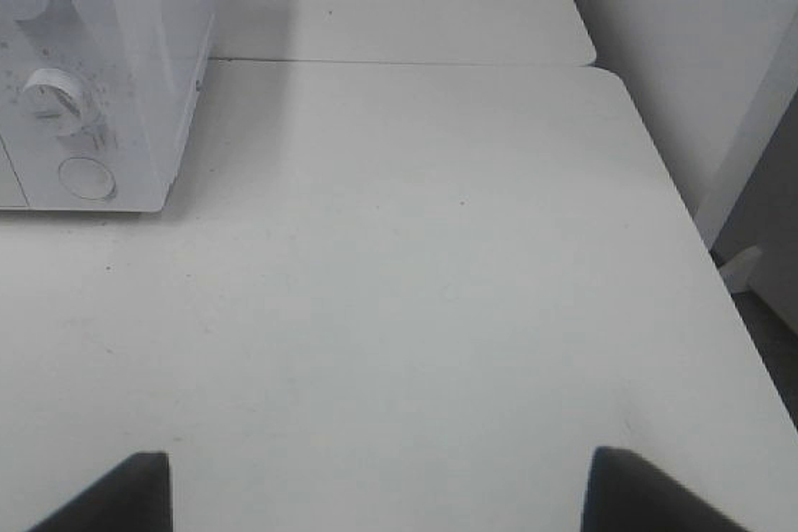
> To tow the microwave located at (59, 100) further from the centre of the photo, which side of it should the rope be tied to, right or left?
Left.
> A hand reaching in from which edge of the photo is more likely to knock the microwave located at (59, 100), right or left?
Left.
